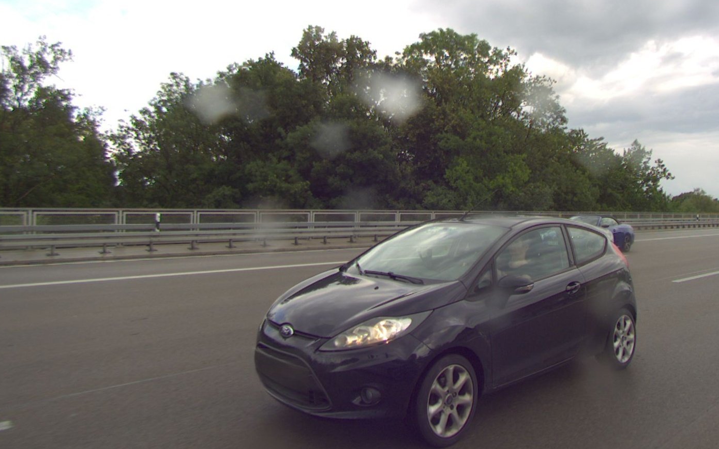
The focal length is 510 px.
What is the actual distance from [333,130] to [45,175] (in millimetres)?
23640

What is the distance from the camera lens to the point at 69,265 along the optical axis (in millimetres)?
13350

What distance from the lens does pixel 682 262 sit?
48.3 feet

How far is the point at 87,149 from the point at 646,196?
51043mm

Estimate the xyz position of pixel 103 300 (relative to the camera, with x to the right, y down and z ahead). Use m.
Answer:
(-4.10, 1.16, 8.51)

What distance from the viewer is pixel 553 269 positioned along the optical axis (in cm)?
456

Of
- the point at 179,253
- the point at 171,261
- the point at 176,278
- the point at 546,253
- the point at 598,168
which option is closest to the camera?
the point at 546,253

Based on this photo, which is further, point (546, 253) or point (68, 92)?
point (68, 92)

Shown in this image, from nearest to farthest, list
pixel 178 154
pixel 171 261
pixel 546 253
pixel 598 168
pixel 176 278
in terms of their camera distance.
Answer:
1. pixel 546 253
2. pixel 176 278
3. pixel 171 261
4. pixel 598 168
5. pixel 178 154

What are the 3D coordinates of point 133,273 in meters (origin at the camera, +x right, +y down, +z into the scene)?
(-5.12, 1.07, 11.98)

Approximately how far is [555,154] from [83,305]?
147ft

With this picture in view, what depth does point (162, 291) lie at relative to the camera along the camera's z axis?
9466 millimetres

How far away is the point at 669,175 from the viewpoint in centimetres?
4751

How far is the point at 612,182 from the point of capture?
4427 cm

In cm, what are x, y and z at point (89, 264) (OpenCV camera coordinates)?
(-694, 99, 1365)

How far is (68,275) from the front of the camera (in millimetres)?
11630

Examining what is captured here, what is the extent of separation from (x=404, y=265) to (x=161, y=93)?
44188 millimetres

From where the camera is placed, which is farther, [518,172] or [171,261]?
[518,172]

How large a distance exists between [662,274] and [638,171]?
41.2 meters

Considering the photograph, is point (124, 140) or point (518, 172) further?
point (124, 140)

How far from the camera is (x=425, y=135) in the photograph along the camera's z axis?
41728 millimetres

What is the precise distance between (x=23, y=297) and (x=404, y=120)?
111ft

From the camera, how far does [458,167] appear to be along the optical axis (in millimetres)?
35452
